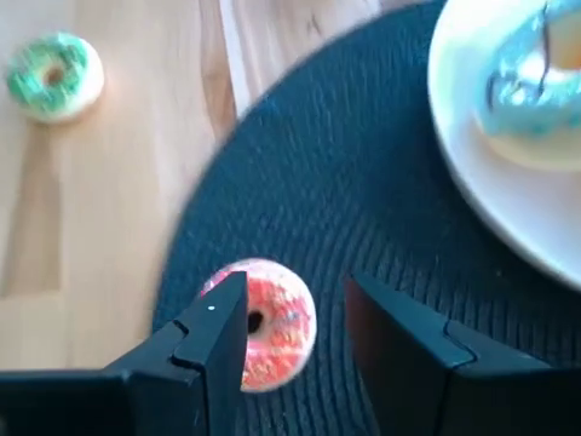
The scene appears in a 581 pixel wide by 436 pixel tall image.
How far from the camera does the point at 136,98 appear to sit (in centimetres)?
20.9

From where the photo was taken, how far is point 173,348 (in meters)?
0.06

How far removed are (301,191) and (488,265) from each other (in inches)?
3.39

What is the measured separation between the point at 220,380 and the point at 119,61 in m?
0.21

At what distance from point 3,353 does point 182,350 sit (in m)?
0.16

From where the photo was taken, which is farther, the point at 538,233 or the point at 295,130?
the point at 295,130

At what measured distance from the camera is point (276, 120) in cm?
19.9

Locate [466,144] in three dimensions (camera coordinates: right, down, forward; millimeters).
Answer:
(73, -31, 168)

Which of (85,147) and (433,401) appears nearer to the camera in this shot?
(433,401)

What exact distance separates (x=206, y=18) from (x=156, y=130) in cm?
7.7

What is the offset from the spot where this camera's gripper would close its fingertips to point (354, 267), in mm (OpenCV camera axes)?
(24, 3, 63)

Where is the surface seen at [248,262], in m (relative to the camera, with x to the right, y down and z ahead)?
(-0.017, 0.018, 0.162)

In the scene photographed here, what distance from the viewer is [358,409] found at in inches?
6.07

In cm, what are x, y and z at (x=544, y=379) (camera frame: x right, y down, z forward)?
(2.7, 1.7, 4.2)

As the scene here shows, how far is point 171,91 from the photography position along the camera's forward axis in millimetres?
209

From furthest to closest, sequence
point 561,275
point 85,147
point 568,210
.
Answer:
point 85,147 → point 568,210 → point 561,275

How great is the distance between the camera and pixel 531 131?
145mm

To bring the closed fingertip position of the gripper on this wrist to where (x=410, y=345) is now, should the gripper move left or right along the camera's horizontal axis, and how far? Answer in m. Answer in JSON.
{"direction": "right", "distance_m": 0.017}

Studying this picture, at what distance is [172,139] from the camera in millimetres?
199

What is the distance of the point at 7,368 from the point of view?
0.16 metres

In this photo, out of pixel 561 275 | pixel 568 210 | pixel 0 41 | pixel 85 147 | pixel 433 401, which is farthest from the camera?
pixel 0 41

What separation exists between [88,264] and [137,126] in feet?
0.25

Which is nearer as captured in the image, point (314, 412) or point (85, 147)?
point (314, 412)

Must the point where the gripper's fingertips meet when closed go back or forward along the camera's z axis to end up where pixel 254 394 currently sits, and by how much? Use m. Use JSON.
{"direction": "forward", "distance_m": 0.047}

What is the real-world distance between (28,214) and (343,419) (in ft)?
0.58

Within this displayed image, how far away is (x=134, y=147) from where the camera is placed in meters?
0.20

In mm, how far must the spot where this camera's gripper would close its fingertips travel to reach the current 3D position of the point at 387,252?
75
